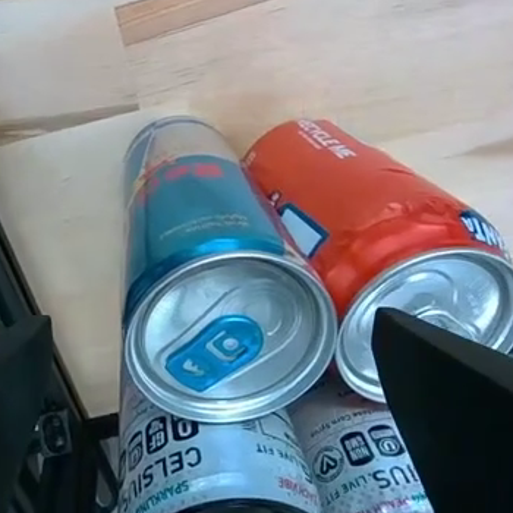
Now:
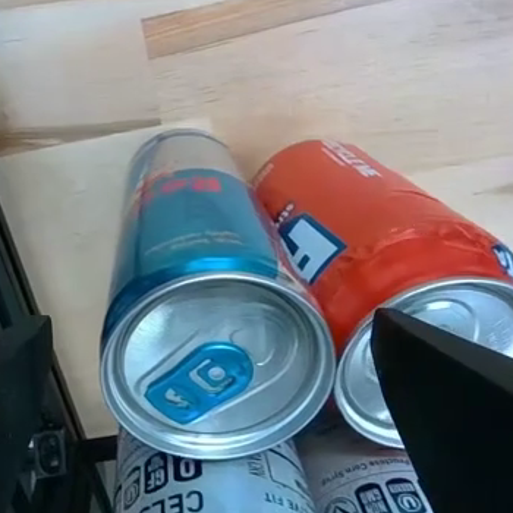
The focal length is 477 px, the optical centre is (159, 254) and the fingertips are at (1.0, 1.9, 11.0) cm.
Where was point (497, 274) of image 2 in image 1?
[472, 243]
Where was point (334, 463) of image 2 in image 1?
[322, 416]
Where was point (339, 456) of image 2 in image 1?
[326, 409]
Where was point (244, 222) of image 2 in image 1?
[245, 204]
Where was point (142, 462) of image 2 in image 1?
[143, 427]
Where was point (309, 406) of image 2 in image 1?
[314, 370]
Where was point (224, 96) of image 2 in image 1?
[200, 77]
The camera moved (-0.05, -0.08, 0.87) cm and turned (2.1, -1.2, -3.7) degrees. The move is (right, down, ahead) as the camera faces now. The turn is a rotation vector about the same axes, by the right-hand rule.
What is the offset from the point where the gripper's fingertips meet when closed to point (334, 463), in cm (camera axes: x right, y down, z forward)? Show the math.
In image 1: (322, 416)
Lens distortion: small
Without the rotation = (322, 416) rotated by (-2.1, 1.2, 3.7) degrees = (324, 448)
Disparity in y = 448 − 463 = -15 px
Pixels from centre = 448 − 254 = 194 px
Depth = (focal length × move down − pixels from centre × move ahead) ÷ disparity = (477 × (-0.08) − 194 × 0.87) ÷ (-15) = (-38.16 − 168.78) ÷ (-15) = -206.94 ÷ (-15) = 13.8 cm
Right of the camera = (x − centre x) × depth ÷ focal length = (334 − 159) × 13.8 ÷ 477 = 5.1 cm
Down from the camera = (y − centre y) × depth ÷ focal length = (463 − 254) × 13.8 ÷ 477 = 6.0 cm
From the fingertips = (right, down, depth) − fingertips = (5.1, 6.0, 13.8) − (1.0, 1.9, 11.0) = (4.1, 4.1, 2.8) cm
Is that point where the fingertips would close? no
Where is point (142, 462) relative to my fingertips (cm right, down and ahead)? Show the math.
In image 1: (143, 427)
Lens distortion: small
Without the rotation = (143, 427) rotated by (-2.1, 1.2, 3.7) degrees = (141, 446)
Disparity in y = 446 − 462 = -16 px
Pixels from centre = 446 − 254 = 192 px
Depth = (focal length × move down − pixels from centre × move ahead) ÷ disparity = (477 × (-0.08) − 192 × 0.87) ÷ (-16) = (-38.16 − 167.04) ÷ (-16) = -205.2 ÷ (-16) = 12.8 cm
Right of the camera = (x − centre x) × depth ÷ focal length = (142 − 159) × 12.8 ÷ 477 = -0.5 cm
Down from the camera = (y − centre y) × depth ÷ focal length = (462 − 254) × 12.8 ÷ 477 = 5.6 cm
From the fingertips = (right, down, depth) − fingertips = (-0.5, 5.6, 12.8) − (1.0, 1.9, 11.0) = (-1.5, 3.7, 1.8) cm
Is that point where the fingertips would close? no
